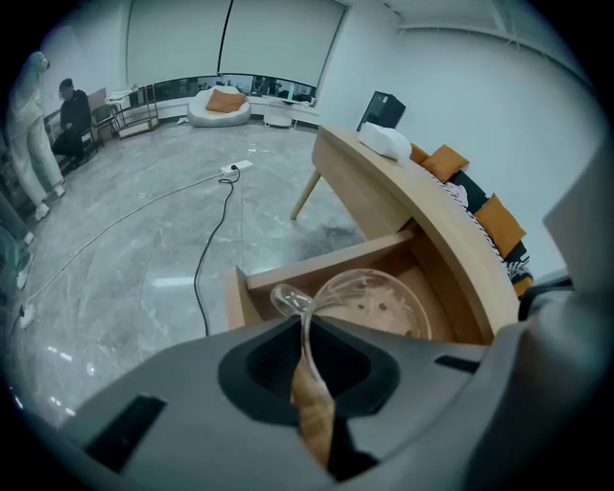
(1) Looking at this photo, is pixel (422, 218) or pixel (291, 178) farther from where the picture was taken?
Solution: pixel (291, 178)
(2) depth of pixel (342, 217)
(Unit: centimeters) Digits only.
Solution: 85
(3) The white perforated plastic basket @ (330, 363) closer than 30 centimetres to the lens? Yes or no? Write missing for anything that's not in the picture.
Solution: missing
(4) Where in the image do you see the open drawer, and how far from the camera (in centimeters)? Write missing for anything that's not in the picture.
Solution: (325, 264), 16 centimetres
